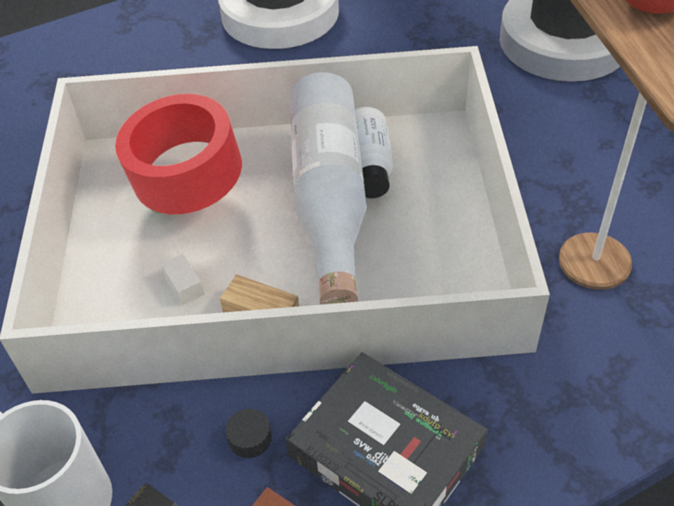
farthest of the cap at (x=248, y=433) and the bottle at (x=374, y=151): the bottle
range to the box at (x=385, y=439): 61 centimeters
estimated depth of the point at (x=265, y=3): 94 centimeters
